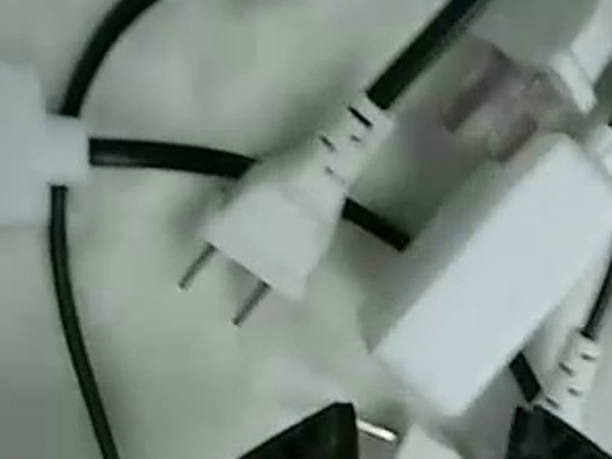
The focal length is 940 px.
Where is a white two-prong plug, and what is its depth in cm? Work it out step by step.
Location: (273, 226)
Opposite edges: (244, 180), (333, 229)
Size in pixels = sqrt((333 - 244)**2 + (229 - 180)**2) = 102 px
Real size ~ 1.8 cm
Depth = focal length * real size / size in pixels = 940 * 1.8 / 102 = 16.6 cm
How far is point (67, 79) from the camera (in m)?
0.179
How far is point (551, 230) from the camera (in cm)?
15.2
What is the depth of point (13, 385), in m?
0.202
